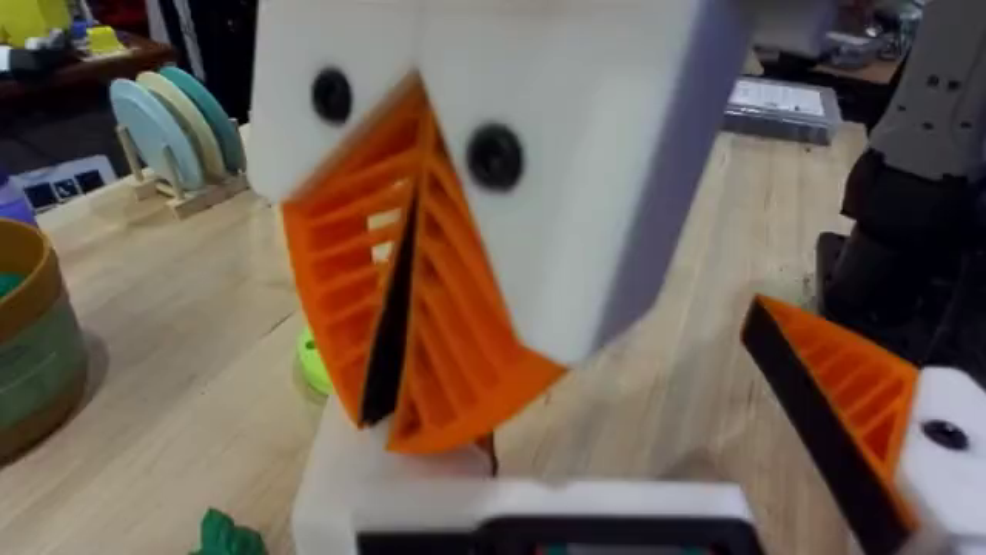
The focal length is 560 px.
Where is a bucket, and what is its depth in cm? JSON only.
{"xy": [42, 346], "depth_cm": 31.7}
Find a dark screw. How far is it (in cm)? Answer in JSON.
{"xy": [330, 90], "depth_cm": 12.1}
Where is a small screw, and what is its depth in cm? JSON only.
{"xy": [943, 432], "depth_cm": 13.8}
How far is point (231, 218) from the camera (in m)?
0.557
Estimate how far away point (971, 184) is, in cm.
35.4
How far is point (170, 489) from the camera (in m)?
0.315
